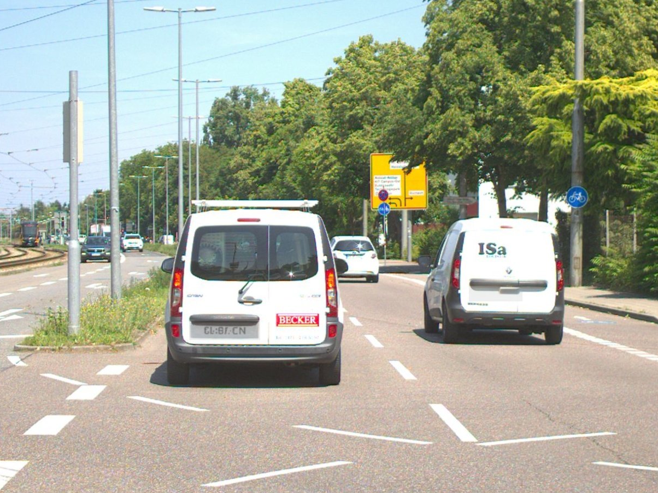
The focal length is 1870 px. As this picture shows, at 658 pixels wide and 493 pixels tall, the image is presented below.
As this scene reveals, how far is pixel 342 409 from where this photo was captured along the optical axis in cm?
1618

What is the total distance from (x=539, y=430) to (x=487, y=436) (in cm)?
67

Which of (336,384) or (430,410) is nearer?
(430,410)

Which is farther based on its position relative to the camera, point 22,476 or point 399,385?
point 399,385

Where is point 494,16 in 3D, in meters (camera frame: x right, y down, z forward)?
(7.03, -9.72, 79.49)

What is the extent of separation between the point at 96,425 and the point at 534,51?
66.0m

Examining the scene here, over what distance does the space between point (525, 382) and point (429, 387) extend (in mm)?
1348

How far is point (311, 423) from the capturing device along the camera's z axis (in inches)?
589

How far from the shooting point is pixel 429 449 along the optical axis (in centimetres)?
1331

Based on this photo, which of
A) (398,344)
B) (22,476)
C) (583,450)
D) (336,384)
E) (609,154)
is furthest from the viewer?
(609,154)

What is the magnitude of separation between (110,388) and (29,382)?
1.14 metres

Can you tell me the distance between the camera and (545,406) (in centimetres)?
1658

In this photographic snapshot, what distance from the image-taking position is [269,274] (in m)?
17.7

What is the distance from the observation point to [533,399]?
17.2 meters

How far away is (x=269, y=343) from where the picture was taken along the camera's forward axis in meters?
17.7

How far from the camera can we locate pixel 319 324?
17.8 m

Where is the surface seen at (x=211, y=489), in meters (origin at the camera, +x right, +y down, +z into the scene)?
(-0.70, 1.44, 11.16)

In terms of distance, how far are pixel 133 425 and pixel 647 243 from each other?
36.5m

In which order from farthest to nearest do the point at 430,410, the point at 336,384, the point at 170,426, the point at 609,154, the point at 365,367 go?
1. the point at 609,154
2. the point at 365,367
3. the point at 336,384
4. the point at 430,410
5. the point at 170,426

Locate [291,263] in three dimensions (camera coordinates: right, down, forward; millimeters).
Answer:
(-397, 179, 19662)

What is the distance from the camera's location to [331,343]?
17.8 metres

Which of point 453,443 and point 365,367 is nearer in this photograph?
point 453,443

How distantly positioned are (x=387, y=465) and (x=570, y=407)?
4721 millimetres
